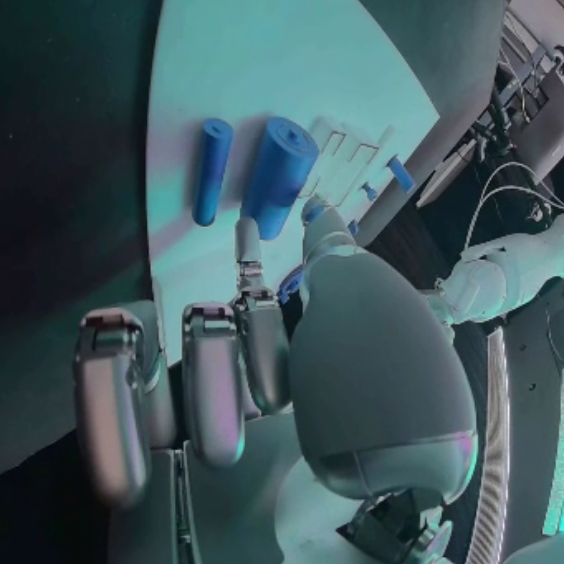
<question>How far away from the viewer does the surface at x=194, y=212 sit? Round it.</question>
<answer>5 in</answer>
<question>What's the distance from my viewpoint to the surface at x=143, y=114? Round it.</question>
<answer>3 in</answer>
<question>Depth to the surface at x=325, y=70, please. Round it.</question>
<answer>4 in</answer>
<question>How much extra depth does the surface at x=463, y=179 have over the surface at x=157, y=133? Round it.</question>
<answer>75 in</answer>
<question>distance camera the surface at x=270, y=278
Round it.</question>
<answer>13 in</answer>
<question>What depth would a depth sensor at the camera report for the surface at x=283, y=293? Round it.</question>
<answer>16 in</answer>
